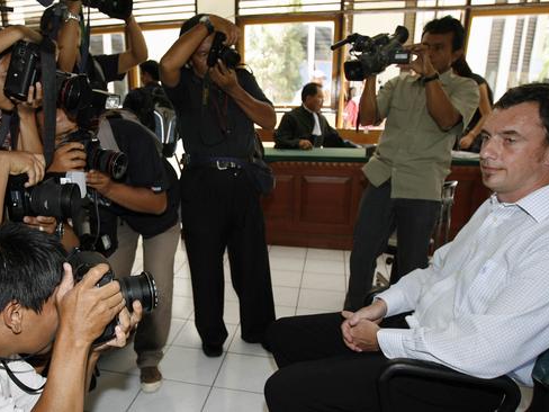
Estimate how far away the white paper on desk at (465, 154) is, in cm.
346.5
